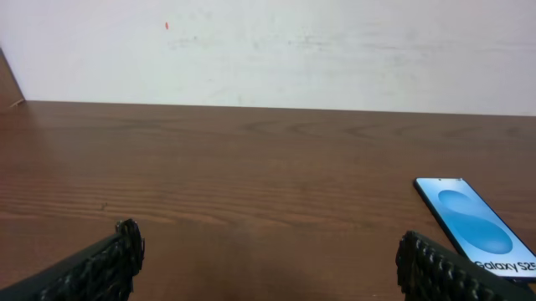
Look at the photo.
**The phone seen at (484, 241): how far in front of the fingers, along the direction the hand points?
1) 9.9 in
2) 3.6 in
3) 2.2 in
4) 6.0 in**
4) 6.0 in

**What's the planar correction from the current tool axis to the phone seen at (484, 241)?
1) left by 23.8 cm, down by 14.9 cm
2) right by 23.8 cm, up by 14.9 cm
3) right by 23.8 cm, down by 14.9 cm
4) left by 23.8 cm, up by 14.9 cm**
3) right by 23.8 cm, down by 14.9 cm

